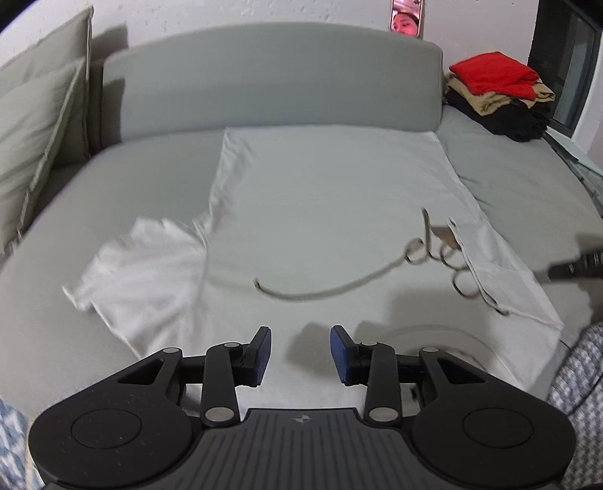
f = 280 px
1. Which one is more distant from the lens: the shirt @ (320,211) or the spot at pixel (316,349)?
The shirt @ (320,211).
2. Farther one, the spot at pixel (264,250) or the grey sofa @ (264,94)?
The grey sofa @ (264,94).
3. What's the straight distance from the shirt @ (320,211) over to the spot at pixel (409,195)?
14.3 cm.
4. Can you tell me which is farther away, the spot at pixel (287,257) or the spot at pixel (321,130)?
The spot at pixel (321,130).
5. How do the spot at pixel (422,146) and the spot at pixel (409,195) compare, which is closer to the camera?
The spot at pixel (409,195).
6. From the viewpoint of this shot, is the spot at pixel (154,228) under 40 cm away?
Yep.
